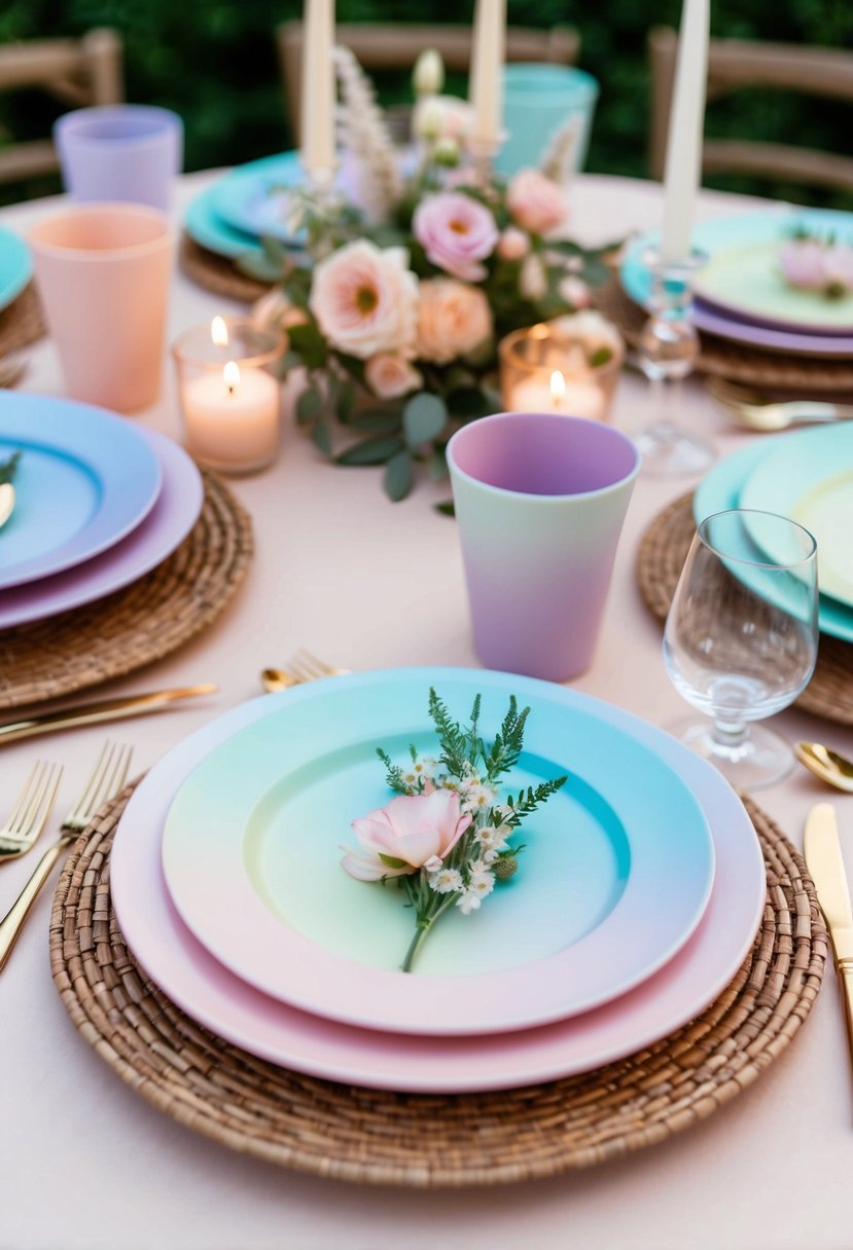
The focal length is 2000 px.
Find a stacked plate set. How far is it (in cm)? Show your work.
Location: (486, 973)
Edge pixels: (110, 879), (760, 904)
Apparent size = √((760 - 110)² + (904 - 879)²) = 650 px
Physical size ≈ 26.7 cm
Depth = focal length × physical size / apparent size = 2000 × 26.7 / 650 = 82.2 cm
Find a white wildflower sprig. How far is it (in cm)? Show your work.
Location: (474, 806)
Edge pixels: (406, 971), (480, 696)
Apparent size = √((480 - 406)² + (971 - 696)²) = 285 px
Physical size ≈ 11.9 cm
Depth = focal length × physical size / apparent size = 2000 × 11.9 / 285 = 83.5 cm
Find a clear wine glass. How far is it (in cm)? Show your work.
Location: (743, 638)
Edge pixels: (736, 786), (753, 511)
Apparent size = √((753 - 736)² + (786 - 511)²) = 276 px
Physical size ≈ 12.9 cm
Depth = focal length × physical size / apparent size = 2000 × 12.9 / 276 = 93.5 cm
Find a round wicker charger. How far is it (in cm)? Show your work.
Location: (431, 1122)
Edge pixels: (87, 1040), (770, 1059)
Apparent size = √((770 - 87)² + (1059 - 1040)²) = 683 px
Physical size ≈ 26.0 cm
Depth = focal length × physical size / apparent size = 2000 × 26.0 / 683 = 76.1 cm
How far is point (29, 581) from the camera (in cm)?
103.2
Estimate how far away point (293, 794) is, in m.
0.90
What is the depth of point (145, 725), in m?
0.99
